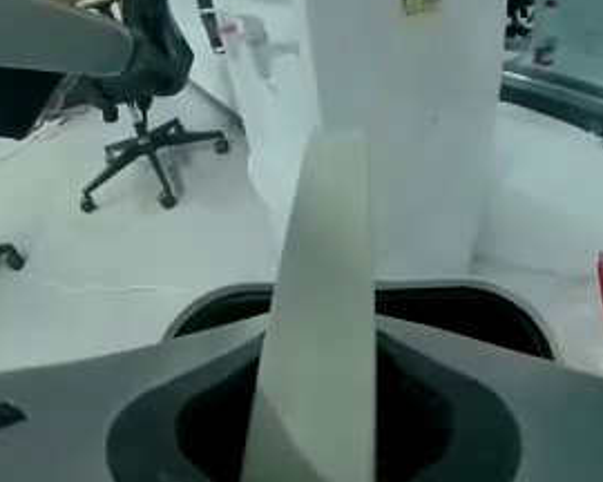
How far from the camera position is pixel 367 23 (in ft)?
0.758

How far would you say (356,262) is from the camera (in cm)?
9.4

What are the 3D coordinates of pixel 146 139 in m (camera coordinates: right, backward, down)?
(-0.658, -1.305, -0.397)

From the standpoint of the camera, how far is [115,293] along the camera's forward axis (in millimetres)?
1003

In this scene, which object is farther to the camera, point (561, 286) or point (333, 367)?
point (561, 286)

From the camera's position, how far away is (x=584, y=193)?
1.495ft

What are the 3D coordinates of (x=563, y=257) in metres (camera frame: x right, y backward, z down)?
(0.426, -0.477, 0.051)

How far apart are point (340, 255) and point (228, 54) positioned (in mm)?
412

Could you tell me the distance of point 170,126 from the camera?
1568 mm

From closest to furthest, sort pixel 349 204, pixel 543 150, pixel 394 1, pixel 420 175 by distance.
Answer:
pixel 349 204 < pixel 394 1 < pixel 420 175 < pixel 543 150

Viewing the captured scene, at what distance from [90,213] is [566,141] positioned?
1.605 metres

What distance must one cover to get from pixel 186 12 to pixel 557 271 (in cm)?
266.4

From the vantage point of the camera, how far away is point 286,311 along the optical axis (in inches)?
3.33

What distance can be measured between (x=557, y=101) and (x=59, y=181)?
2043 mm

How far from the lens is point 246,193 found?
49.01 inches

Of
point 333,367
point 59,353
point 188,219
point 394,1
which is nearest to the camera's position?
point 333,367

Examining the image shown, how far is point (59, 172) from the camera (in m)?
1.591

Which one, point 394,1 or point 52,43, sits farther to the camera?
point 394,1

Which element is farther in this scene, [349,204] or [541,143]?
[541,143]

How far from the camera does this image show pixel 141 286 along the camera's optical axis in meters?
1.010

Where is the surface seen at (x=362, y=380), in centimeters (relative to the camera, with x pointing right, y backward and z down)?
(1.3, -7.5, 3.1)

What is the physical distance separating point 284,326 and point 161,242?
1149mm

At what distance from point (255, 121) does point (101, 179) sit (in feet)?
3.625
